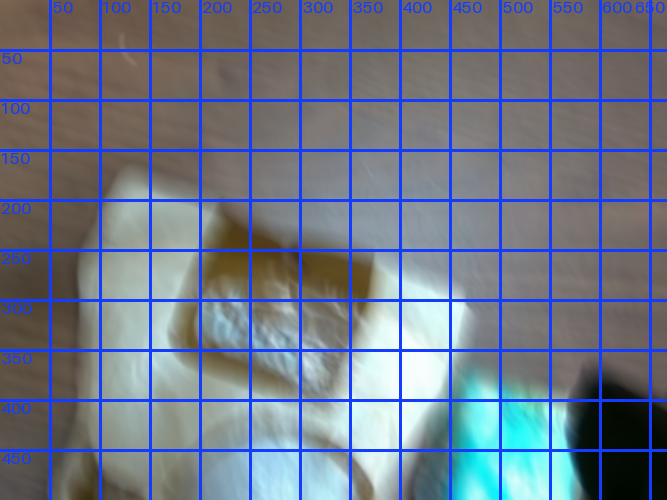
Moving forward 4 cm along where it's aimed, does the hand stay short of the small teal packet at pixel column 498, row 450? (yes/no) Yes
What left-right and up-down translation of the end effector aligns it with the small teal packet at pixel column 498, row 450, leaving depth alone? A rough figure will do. Jog 8 cm right and 12 cm down.
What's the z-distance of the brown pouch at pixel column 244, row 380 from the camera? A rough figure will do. About 23 cm from the camera.
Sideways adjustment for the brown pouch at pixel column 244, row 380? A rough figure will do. Around 1 cm left.
